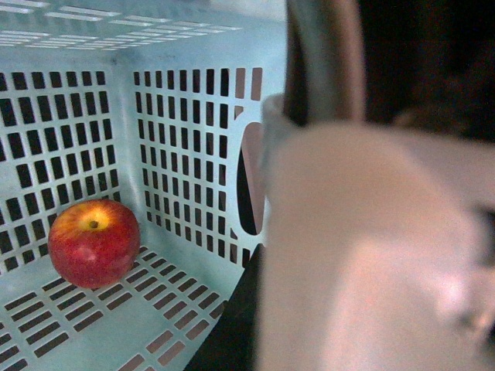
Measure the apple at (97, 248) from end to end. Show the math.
Real size ≈ 8.0 cm
Endpoints: (81, 202), (109, 284)
Size in pixels = sqrt((109 - 81)^2 + (284 - 202)^2) = 87 px
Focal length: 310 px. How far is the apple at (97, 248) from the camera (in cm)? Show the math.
Depth = focal length * real size / size in pixels = 310 * 8.0 / 87 = 28.5 cm
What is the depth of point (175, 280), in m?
0.32
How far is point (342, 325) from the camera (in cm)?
8.3
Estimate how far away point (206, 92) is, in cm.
24.8
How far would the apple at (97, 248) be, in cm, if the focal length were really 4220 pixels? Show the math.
Depth = focal length * real size / size in pixels = 4220 * 8.0 / 87 = 388.0 cm
